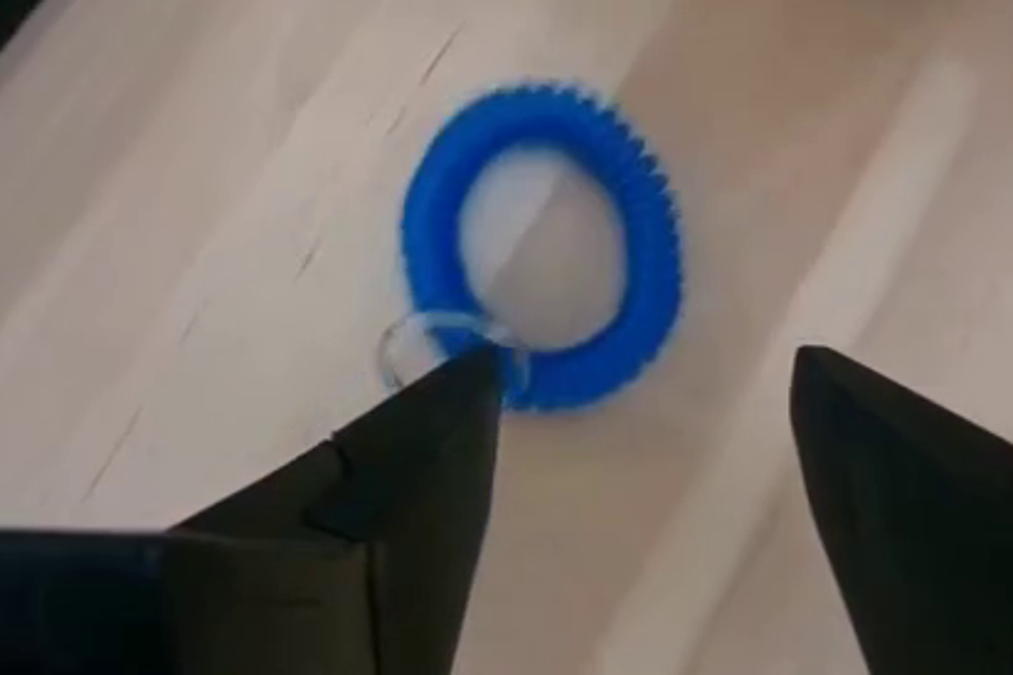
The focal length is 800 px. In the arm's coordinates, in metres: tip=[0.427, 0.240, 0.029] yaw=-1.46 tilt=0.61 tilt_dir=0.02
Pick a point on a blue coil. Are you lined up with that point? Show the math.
Blue coil: at (543, 114)
Going straight down, the gripper lands at: (611, 400)
Gap right in the image: about -0.011 m
Gap up in the image: about 0.051 m
Image right, in the arm's axes = (cos(yaw), sin(yaw)) = (cos(-1.46), sin(-1.46)) = (0.111, -0.994)
Image up, in the arm's axes = (-sin(yaw), cos(yaw)) = (0.994, 0.111)
Move = gap right * image right + gap up * image up = -0.011 * (0.111, -0.994) + 0.051 * (0.994, 0.111) = (0.049, 0.017) m
Goal = tip + move = (0.427, 0.240) + (0.049, 0.017) = (0.476, 0.257) m
Distance to move = sqrt(0.049^2 + 0.017^2) = 0.052 m
Lined up (within 0.02 m)? 0.052 >= 0.02, so no
